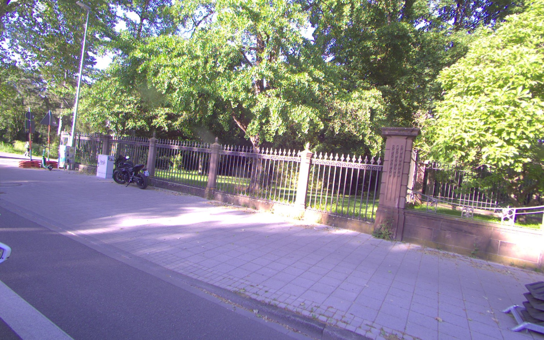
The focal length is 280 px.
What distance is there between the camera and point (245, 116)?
11330mm

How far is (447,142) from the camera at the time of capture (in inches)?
209

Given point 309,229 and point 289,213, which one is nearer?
point 309,229

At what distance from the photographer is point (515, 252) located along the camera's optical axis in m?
5.86

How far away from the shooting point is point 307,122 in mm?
8667

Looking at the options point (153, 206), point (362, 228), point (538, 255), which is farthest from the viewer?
point (153, 206)

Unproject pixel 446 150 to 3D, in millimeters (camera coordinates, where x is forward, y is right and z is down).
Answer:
(5439, 3378, -515)

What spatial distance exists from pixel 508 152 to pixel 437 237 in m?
2.48

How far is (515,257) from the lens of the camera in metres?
5.86

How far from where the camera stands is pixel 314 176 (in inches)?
328

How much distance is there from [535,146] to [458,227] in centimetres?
222

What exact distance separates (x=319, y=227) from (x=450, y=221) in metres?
3.08

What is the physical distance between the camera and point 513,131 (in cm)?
471

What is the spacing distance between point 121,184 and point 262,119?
21.9 feet

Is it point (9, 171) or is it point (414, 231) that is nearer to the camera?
point (414, 231)

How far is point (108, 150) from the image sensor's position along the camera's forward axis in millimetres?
14083

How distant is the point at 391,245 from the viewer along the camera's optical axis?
6.45m

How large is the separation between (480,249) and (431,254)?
3.78 feet

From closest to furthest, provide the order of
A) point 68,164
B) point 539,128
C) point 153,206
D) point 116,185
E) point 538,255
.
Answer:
1. point 539,128
2. point 538,255
3. point 153,206
4. point 116,185
5. point 68,164

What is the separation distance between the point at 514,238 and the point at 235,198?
747 cm

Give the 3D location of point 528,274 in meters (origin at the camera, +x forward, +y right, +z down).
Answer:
(5.37, 4.90, 1.79)

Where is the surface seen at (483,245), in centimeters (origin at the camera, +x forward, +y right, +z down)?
(614, 461, 143)

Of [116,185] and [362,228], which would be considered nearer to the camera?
[362,228]
